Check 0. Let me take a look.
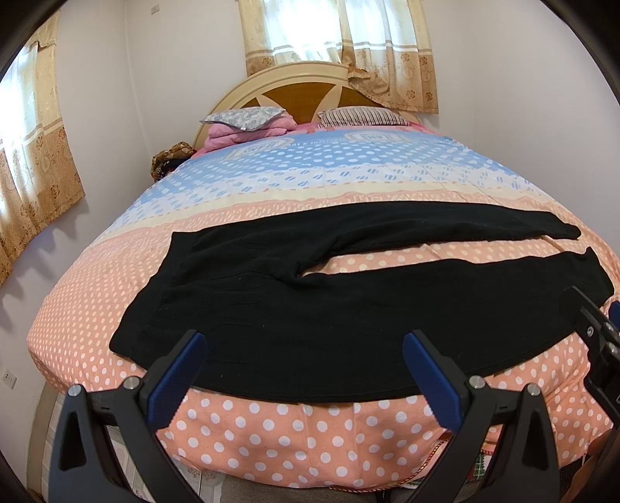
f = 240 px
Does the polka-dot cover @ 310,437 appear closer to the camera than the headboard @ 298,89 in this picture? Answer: yes
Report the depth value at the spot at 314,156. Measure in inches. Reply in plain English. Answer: Its depth is about 31.3 inches.
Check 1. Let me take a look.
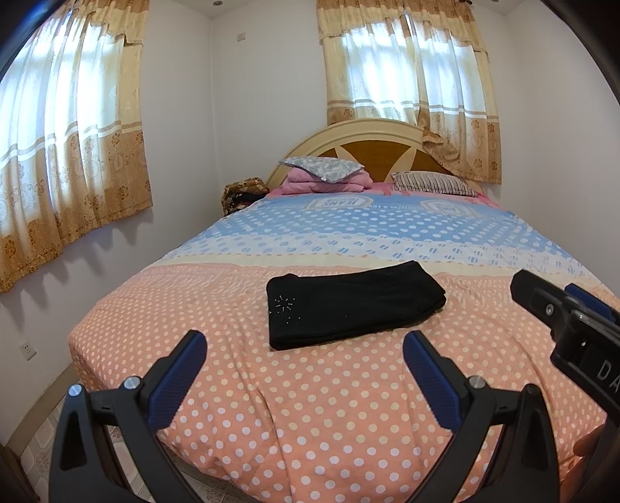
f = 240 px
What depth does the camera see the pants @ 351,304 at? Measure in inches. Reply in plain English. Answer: It's 15.0 inches away.
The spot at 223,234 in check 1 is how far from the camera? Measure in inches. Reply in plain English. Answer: Depth: 34.0 inches.
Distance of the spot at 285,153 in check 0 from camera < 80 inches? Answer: yes
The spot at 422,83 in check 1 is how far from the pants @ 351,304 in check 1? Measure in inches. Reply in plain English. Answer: That's roughly 78.1 inches.
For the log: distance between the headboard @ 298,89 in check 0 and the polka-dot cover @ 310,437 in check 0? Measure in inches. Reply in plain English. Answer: About 77.7 inches apart.
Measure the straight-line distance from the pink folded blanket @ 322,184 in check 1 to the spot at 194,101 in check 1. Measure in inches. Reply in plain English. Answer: Roughly 56.1 inches.
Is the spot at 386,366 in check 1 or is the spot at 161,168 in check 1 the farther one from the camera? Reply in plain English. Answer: That's the spot at 161,168 in check 1.
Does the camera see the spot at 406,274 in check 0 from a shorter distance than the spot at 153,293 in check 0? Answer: yes
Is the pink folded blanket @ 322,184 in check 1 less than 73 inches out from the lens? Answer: yes
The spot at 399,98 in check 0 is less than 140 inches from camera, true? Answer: yes
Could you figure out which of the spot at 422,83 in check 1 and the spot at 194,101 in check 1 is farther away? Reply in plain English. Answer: Probably the spot at 194,101 in check 1.
